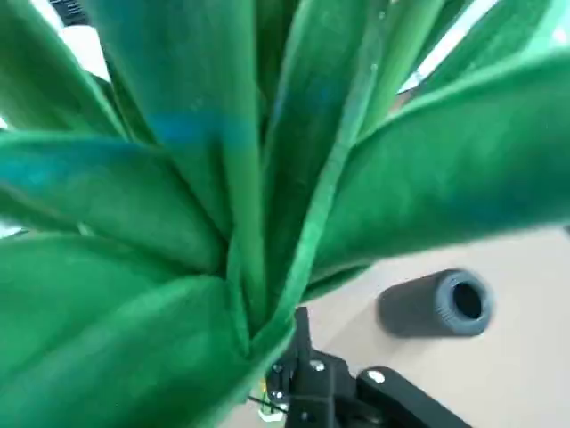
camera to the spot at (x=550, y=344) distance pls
68.3 cm
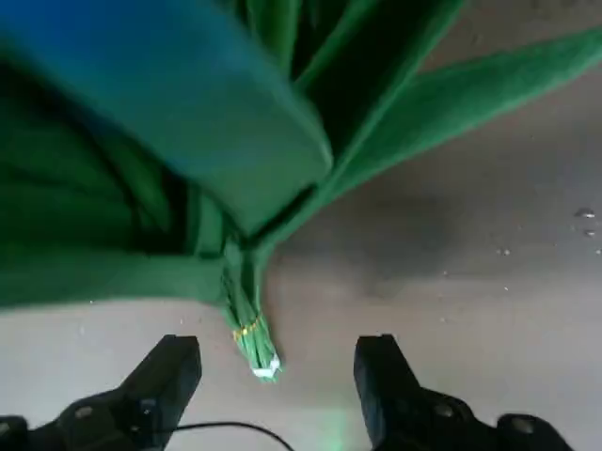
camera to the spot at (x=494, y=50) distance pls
9.6 cm
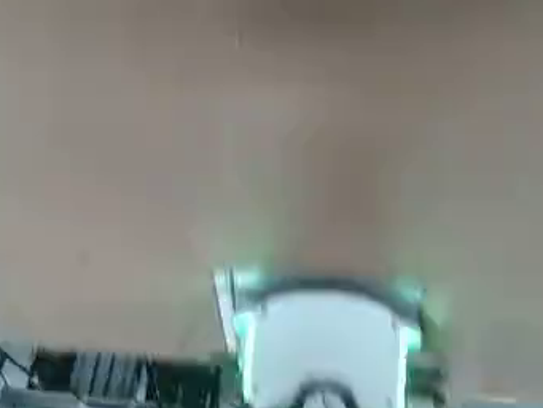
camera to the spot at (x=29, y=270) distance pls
61.7 cm
